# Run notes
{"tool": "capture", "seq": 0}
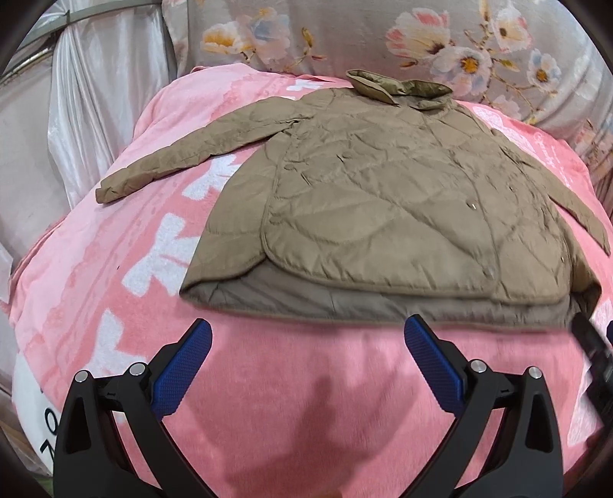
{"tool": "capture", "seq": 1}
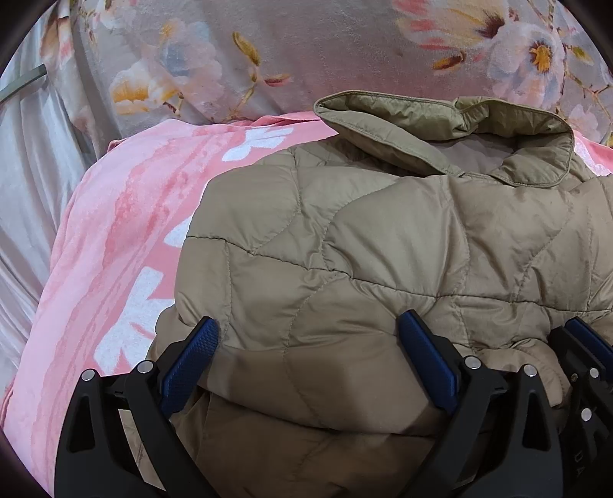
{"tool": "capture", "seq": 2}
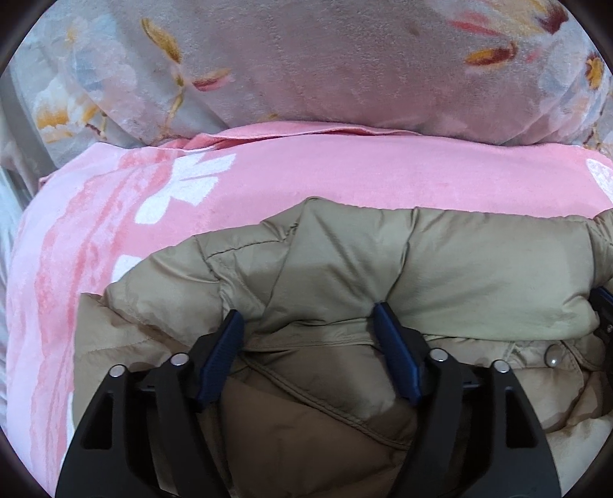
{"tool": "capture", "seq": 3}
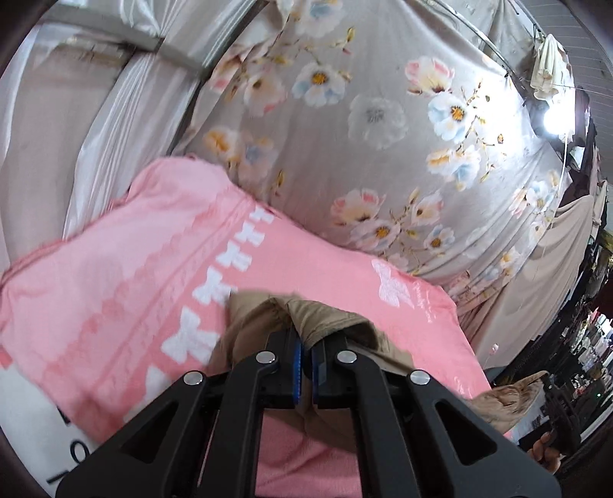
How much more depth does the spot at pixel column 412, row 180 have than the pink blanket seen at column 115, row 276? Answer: 0.477 m.
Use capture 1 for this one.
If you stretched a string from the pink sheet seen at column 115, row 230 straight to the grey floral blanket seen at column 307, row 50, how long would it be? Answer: 0.374 m.
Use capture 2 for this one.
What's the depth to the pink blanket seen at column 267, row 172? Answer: 0.191 m.
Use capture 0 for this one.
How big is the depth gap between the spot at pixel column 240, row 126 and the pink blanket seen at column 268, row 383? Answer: 0.232 m.
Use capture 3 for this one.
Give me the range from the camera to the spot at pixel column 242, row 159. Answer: 0.835 m.
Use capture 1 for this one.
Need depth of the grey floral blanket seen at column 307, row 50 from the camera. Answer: 0.246 m.
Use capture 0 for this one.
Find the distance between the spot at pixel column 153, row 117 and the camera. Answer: 0.478 m.
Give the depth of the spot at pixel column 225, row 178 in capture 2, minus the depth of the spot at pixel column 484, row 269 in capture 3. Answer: -0.818 m.
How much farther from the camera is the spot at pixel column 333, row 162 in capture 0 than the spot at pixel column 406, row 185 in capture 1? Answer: 0.151 m.
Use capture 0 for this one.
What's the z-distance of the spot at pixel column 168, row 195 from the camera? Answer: 0.300 m.
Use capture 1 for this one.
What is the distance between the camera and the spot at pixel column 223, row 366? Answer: 0.102 m.
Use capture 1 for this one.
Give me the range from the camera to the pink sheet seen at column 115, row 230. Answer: 0.256 m.
